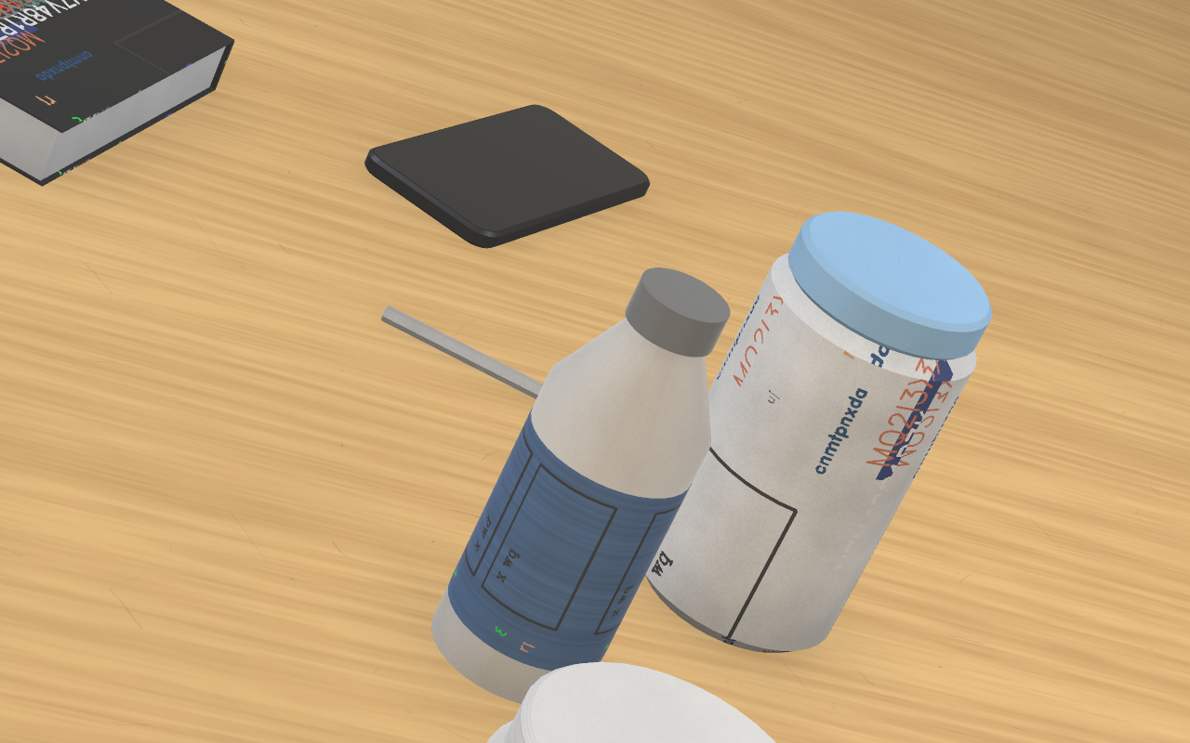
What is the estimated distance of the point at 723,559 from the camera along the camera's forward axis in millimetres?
1067

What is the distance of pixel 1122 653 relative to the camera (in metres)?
1.20

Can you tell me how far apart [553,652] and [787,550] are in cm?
10.8

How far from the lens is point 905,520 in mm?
1221

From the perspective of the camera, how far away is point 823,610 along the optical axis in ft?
3.56

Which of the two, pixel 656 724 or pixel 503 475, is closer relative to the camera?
pixel 656 724

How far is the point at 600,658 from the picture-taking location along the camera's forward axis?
1010mm

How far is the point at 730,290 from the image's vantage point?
1.34 metres

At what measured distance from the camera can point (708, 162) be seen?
1449 millimetres

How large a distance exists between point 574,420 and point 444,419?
0.610ft

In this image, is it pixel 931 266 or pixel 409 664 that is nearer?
pixel 409 664

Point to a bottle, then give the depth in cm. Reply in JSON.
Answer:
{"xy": [586, 493], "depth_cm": 96.5}

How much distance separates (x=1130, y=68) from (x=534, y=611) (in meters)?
0.95

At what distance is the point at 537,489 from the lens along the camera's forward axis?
3.190 ft

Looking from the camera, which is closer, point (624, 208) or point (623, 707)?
point (623, 707)

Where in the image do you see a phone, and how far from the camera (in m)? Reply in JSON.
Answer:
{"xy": [507, 175], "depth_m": 1.323}

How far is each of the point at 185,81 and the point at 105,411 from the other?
25.0cm

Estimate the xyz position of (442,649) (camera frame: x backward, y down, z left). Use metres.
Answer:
(-1.007, 0.090, 0.049)

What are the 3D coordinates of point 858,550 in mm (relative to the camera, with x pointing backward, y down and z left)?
(-1073, 62, -91)
